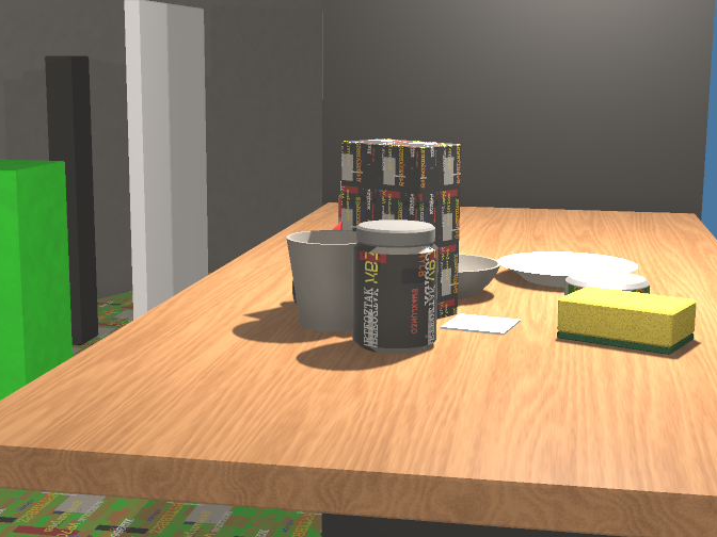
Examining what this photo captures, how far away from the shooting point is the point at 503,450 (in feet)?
2.45

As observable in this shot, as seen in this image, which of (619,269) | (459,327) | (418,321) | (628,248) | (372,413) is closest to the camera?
(372,413)

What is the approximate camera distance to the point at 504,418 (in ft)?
2.67

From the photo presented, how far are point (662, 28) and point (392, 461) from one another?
1.35 m

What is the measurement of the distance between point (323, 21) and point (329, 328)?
102.8 centimetres

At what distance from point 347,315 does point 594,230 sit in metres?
0.76

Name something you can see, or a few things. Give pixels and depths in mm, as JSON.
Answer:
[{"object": "tile", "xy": [481, 324], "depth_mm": 1091}, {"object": "plate", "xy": [561, 265], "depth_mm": 1380}, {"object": "jar", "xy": [395, 286], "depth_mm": 972}, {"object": "sponge", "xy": [626, 320], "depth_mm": 1008}]

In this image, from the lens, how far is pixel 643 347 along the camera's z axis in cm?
100.3

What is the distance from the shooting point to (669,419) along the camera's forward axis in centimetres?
81.3

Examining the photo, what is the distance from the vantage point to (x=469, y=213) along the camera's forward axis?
189.3 cm

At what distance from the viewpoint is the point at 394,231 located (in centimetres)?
96.8

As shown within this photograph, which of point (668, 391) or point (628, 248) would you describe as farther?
point (628, 248)

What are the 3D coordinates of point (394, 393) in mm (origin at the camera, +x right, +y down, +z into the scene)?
(27, 96, 871)

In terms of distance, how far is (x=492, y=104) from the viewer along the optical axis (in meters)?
1.94

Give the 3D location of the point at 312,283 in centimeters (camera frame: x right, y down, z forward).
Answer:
(-4.3, 1.4, 105.4)

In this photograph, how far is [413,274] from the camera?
3.192 ft

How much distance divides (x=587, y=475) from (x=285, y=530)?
2083 millimetres

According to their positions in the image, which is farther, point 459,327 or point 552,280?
point 552,280
